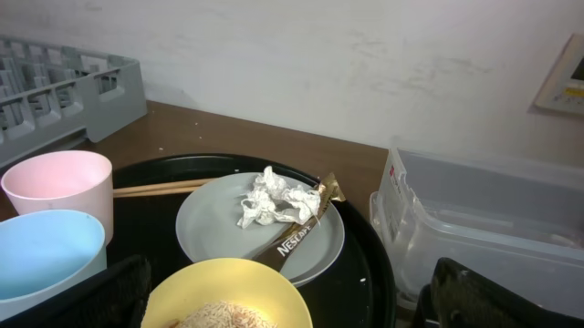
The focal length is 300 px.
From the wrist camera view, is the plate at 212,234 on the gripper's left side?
Yep.
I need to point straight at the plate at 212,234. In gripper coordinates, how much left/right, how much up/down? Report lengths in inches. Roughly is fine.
To center the plate at 212,234 on the tool axis, the gripper moves 3 in left and 5 in down.
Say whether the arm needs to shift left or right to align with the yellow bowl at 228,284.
I'm going with left.
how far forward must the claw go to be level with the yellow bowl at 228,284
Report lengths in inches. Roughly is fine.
4 in in the pointing direction.
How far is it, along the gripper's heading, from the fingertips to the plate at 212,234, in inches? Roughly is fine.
Around 8 in to go.
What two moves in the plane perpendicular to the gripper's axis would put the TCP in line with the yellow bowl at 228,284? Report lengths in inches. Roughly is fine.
The gripper should go 2 in left and 5 in down.
